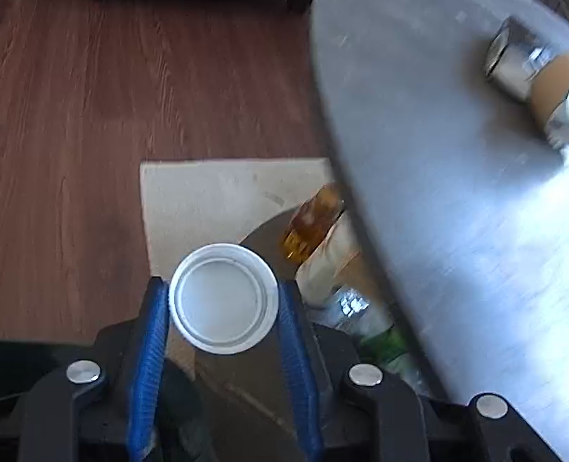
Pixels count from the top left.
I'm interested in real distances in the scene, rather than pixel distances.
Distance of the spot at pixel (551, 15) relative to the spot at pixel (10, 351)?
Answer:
600 millimeters
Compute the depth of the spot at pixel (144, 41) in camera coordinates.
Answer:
884 millimeters
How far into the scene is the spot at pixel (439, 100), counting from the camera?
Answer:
173 millimeters
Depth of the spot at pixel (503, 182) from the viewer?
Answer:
159 millimeters
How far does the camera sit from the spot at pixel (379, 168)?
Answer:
139 millimeters
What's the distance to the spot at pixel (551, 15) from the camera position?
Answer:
352 millimeters
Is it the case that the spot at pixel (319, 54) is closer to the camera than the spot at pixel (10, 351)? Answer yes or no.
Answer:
yes
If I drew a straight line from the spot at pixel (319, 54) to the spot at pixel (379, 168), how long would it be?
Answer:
58 millimeters
